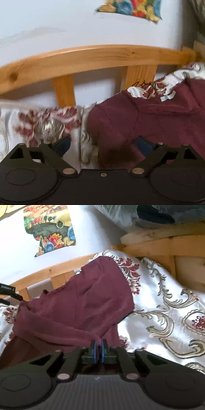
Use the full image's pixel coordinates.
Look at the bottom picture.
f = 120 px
[INFO] the maroon garment at pixel 80,305 depth from viewpoint: 30.8 cm.
[INFO] depth difference (the spot at pixel 83,303 farther than the patterned white bedspread at pixel 176,315): 10.5 cm.
[INFO] depth reading for the spot at pixel 178,336: 13.9 cm.
[INFO] distance camera to the spot at pixel 104,285: 28.4 cm.
[INFO] the spot at pixel 141,238 vs the spot at pixel 192,277 depth delta: 15.5 cm.
